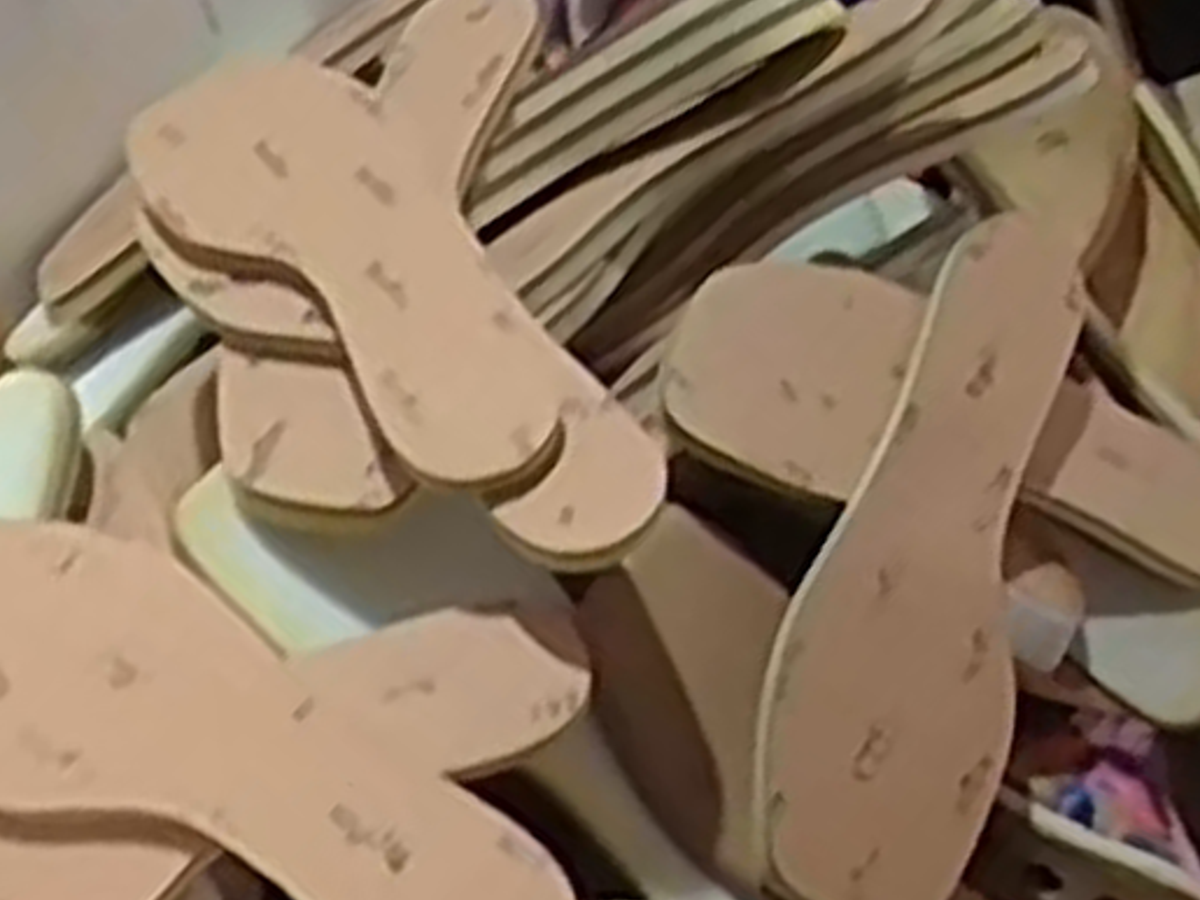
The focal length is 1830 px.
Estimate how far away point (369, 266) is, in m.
0.589
